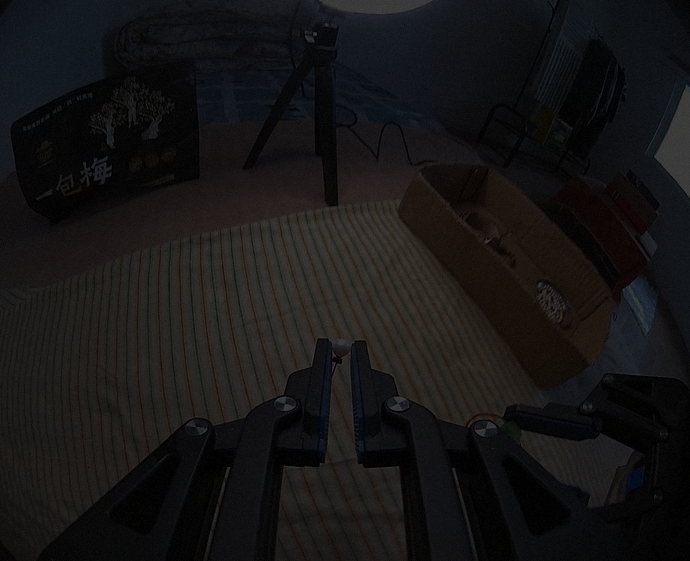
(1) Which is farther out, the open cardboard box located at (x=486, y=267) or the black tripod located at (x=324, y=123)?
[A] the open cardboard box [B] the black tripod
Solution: B
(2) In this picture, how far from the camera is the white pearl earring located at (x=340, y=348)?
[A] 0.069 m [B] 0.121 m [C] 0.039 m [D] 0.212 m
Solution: B
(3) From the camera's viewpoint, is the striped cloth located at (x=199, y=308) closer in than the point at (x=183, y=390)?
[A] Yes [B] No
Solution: B
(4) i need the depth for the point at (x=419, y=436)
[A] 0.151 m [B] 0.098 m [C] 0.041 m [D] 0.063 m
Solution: D
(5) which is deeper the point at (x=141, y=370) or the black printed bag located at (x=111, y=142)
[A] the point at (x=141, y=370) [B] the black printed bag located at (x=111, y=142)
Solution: B
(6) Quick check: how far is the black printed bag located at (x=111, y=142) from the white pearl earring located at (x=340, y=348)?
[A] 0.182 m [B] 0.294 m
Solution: B
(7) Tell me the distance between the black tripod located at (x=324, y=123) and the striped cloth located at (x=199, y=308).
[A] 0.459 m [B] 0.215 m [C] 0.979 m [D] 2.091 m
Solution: B
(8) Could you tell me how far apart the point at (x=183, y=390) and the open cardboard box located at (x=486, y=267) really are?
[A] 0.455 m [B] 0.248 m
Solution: B
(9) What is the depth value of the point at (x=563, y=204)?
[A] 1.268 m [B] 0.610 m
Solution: A
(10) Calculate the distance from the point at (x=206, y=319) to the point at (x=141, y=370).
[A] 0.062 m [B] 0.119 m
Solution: A
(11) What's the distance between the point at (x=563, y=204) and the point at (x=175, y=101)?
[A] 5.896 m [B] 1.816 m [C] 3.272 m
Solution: B
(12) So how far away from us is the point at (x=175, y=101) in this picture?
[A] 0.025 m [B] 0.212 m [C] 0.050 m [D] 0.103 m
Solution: B
